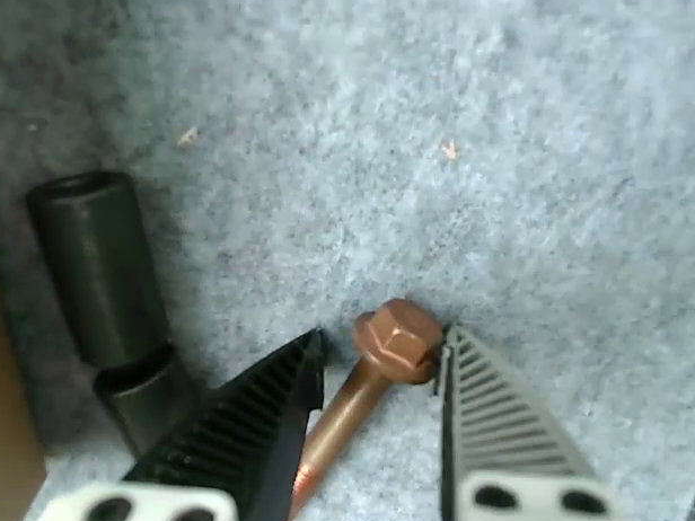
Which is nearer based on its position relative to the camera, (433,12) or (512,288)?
(433,12)

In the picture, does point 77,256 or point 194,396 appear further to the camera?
point 194,396

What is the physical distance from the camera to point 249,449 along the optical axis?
9.0 cm

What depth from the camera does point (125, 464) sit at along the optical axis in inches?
5.18

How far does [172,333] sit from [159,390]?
0.59 inches

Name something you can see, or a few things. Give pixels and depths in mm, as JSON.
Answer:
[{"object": "bolt", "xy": [351, 413], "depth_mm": 121}]

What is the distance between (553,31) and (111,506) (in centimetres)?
10.8

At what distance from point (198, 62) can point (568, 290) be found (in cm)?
9.2

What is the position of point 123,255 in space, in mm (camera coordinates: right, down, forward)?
(-41, -1, 94)

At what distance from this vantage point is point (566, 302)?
11.8 cm

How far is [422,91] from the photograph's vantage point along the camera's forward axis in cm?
9.7

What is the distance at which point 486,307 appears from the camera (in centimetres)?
11.7

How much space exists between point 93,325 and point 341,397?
56mm

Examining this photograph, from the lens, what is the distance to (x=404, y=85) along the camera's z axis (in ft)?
0.315

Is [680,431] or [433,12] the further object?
[680,431]

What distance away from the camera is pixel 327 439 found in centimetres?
12.4

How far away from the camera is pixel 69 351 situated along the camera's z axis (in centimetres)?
11.6

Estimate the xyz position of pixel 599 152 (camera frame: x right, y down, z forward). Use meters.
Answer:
(0.051, -0.022, 0.103)
